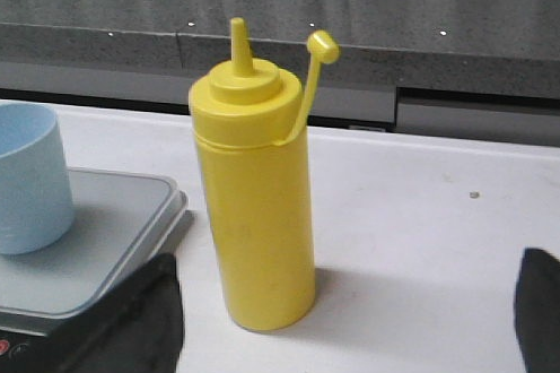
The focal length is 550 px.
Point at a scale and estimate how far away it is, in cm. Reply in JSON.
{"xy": [131, 216], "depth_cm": 40.9}
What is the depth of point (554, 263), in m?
0.114
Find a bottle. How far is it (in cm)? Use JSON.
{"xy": [250, 105], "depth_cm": 29.0}
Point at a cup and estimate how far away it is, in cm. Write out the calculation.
Position in the image: (31, 199)
Edge pixels: (32, 104), (32, 250)
Apparent span = 250 − 104 = 146 px
True span ≈ 9.8 cm
Distance = focal length × true span ÷ apparent span = 550 × 9.8 ÷ 146 = 36.9 cm
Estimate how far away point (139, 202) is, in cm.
42.3
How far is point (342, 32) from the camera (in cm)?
56.3
